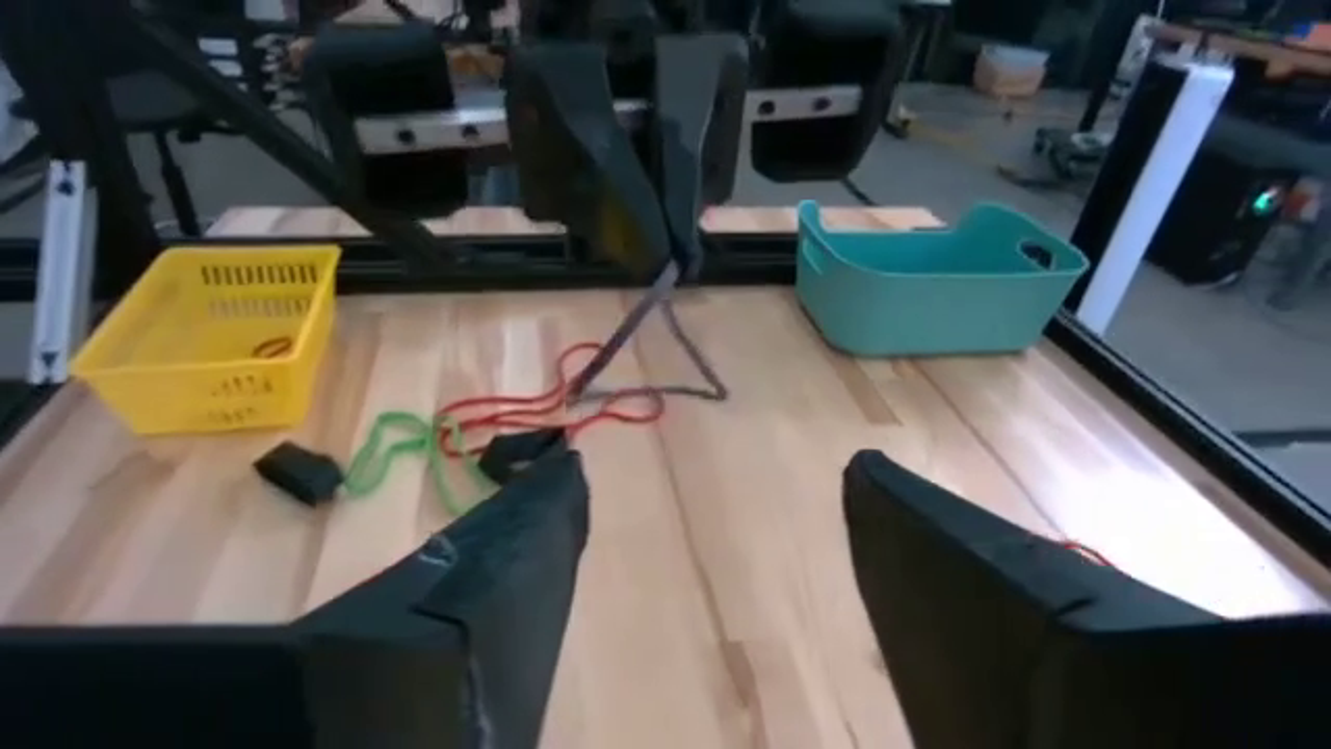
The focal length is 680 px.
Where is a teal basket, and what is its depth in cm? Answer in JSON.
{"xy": [922, 292], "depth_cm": 48.1}
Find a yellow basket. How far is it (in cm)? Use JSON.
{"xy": [159, 350], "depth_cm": 43.0}
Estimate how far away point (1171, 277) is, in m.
2.813
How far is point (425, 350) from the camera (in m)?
0.492
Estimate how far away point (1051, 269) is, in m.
0.538
